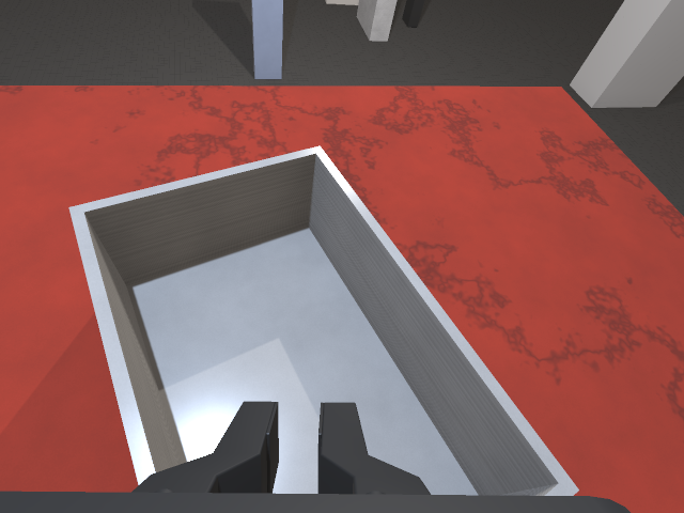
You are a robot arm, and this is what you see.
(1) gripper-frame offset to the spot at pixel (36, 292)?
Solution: Left by 19.0 cm, up by 0.1 cm and forward by 15.1 cm
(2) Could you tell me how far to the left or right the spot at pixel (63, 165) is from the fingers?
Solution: Left by 22.0 cm
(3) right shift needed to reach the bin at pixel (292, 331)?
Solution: No
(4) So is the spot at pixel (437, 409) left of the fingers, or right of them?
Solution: Right
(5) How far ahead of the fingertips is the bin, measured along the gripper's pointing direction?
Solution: 15.0 cm
